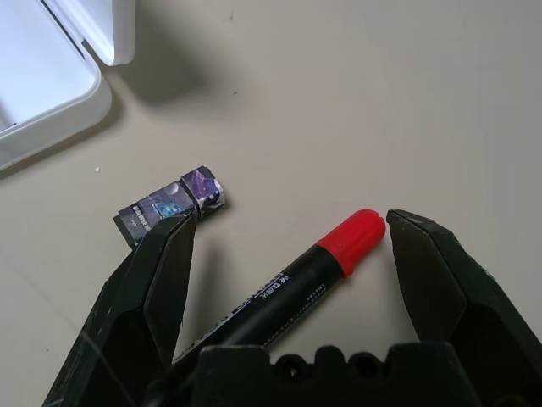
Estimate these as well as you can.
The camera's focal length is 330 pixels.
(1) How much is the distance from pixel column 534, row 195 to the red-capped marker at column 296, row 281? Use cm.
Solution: 13.6 centimetres
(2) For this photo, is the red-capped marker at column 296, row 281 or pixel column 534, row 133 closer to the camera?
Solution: the red-capped marker at column 296, row 281
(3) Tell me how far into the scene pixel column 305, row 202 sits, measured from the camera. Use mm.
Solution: 154 millimetres
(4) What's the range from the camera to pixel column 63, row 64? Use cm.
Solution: 16.5 centimetres
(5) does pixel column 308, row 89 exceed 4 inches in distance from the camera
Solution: yes
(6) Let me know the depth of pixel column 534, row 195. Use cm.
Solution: 16.8 centimetres
